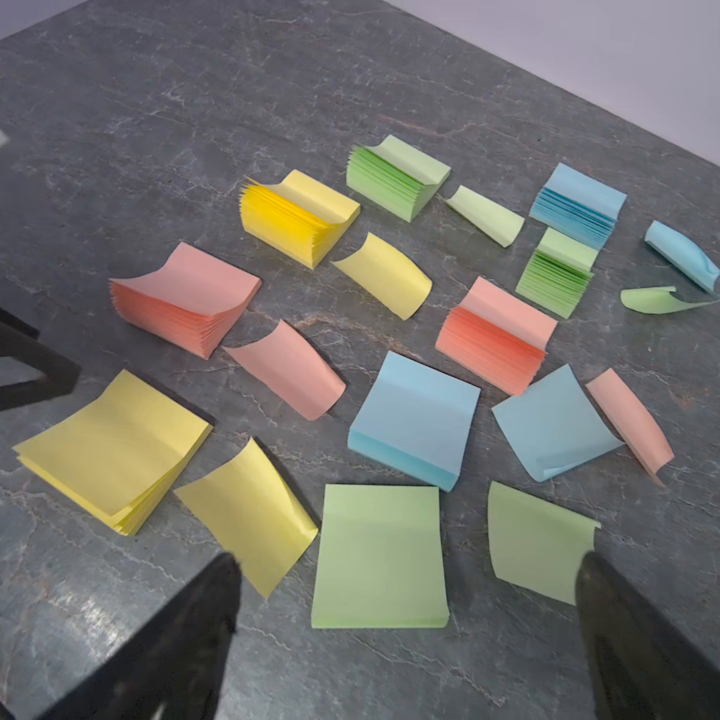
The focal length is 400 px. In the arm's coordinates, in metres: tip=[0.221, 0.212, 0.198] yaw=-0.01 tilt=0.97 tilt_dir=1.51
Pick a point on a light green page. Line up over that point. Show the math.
Light green page: pixel (379, 586)
Spot straight below the gripper: (385, 586)
Offset right in the image: about -0.004 m
Offset up in the image: about 0.000 m
Image right, in the arm's axes = (cos(yaw), sin(yaw)) = (cos(-0.01), sin(-0.01)) = (1.000, -0.010)
Image up, in the arm's axes = (-sin(yaw), cos(yaw)) = (0.010, 1.000)
Move = offset right * image right + offset up * image up = -0.004 * (1.000, -0.010) + 0.000 * (0.010, 1.000) = (-0.004, 0.000) m
New position = tip + move = (0.221, 0.212) + (-0.004, 0.000) = (0.217, 0.212) m
Distance to move = sqrt((-0.004)^2 + 0.000^2) = 0.004 m
Lined up before moving (within 0.02 m)? 0.004 < 0.02, so yes
